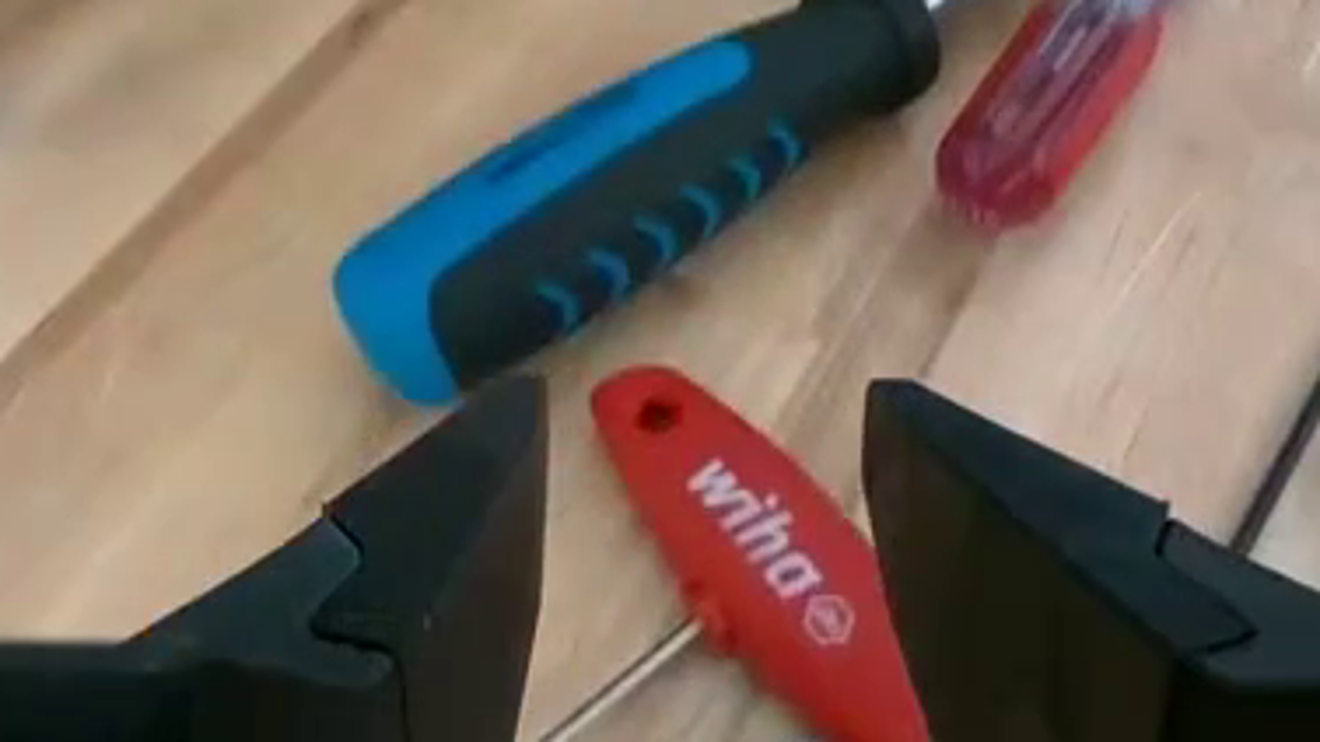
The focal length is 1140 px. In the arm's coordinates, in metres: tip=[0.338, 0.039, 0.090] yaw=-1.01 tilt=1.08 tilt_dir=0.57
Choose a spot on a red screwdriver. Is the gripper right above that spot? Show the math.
Red screwdriver: pixel (775, 575)
Going straight down, the gripper lands at: (688, 739)
Error right in the picture ≈ 0.014 m
Error up in the picture ≈ 0.018 m
Picture right, in the arm's axes = (cos(yaw), sin(yaw)) = (cos(-1.01), sin(-1.01)) = (0.532, -0.847)
Picture up, in the arm's axes = (-sin(yaw), cos(yaw)) = (0.847, 0.532)
Move = error right · picture right + error up · picture up = 0.014 · (0.532, -0.847) + 0.018 · (0.847, 0.532) = (0.023, -0.002) m
New position = tip + move = (0.338, 0.039) + (0.023, -0.002) = (0.361, 0.037) m
Length of the move = √(0.023² + (-0.002)²) = 0.023 m
Lined up (within 0.02 m)? 0.023 ≥ 0.02, so no
